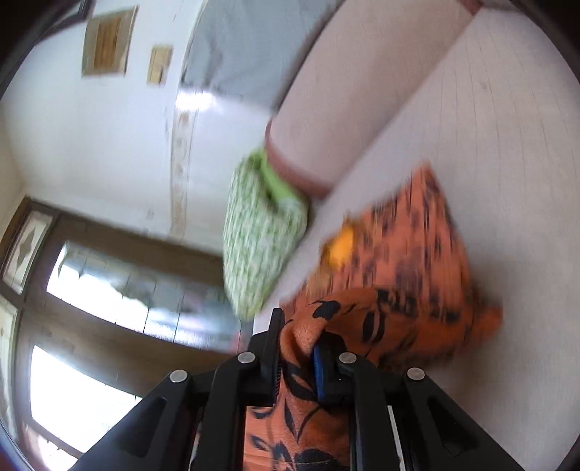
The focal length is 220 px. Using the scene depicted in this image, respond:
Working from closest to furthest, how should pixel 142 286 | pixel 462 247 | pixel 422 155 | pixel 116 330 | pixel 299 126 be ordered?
pixel 462 247, pixel 422 155, pixel 299 126, pixel 116 330, pixel 142 286

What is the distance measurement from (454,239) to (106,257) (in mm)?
1596

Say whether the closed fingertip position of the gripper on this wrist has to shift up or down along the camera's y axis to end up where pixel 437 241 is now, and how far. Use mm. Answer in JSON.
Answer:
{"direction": "up", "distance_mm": 51}

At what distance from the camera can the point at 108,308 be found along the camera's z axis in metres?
0.933

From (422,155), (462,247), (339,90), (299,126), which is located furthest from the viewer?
(299,126)

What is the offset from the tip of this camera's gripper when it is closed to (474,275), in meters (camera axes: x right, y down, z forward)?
(0.178, -0.016, 0.038)

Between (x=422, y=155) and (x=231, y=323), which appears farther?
(x=231, y=323)

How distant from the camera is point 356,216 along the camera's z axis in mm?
394

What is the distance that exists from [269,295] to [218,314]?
0.591 m

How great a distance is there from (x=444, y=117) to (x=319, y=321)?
1.074ft

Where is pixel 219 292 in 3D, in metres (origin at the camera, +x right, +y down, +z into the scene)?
(-0.444, 0.228, 1.265)

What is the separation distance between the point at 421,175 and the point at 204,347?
4.061ft

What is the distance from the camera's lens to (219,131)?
2.437 ft

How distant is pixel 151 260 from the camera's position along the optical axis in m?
1.162

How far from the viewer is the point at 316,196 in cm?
61.7

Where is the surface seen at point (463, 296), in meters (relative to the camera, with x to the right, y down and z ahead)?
(0.153, 0.038, 0.156)

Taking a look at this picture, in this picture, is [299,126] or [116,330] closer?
[299,126]

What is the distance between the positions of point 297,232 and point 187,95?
65.6 centimetres

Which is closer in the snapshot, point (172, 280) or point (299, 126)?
point (299, 126)

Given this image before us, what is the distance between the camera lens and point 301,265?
0.592 metres

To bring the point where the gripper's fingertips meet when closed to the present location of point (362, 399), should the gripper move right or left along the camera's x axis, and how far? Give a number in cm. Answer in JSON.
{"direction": "right", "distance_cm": 1.9}

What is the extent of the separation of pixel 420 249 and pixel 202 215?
1.176 m

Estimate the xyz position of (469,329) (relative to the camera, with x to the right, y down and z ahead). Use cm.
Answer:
(15.0, 6.4, 13.8)

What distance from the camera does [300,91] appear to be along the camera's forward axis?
0.417 metres

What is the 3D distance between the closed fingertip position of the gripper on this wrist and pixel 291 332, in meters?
0.038

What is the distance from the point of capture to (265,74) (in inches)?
17.59

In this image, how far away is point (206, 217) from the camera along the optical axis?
46.87 inches
